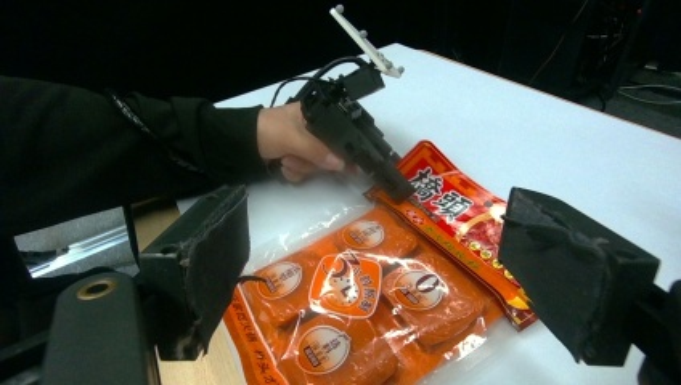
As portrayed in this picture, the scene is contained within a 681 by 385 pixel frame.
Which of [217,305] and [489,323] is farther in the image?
[489,323]

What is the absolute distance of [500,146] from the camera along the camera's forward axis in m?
0.410

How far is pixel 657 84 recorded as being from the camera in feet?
5.503

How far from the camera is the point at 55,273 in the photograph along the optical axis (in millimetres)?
1186

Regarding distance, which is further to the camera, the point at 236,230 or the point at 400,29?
the point at 400,29

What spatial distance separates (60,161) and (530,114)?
0.530 m

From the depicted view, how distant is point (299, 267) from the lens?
0.926 feet

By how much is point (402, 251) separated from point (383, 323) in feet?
0.213

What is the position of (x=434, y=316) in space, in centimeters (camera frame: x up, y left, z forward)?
(-8.6, -6.5, 23.9)

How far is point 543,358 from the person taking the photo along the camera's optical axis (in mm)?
228

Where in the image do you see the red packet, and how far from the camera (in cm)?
(466,209), 31.5 cm

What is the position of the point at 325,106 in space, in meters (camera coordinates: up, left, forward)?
(0.075, 0.013, 0.308)

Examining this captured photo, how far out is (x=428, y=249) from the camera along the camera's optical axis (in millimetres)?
284

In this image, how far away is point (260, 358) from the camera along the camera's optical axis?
0.229 m

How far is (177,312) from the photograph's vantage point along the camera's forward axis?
0.068m

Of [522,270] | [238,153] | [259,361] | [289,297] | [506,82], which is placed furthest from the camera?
[506,82]

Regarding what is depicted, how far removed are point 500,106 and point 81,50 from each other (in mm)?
920

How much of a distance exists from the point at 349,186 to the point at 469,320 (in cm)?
19.1
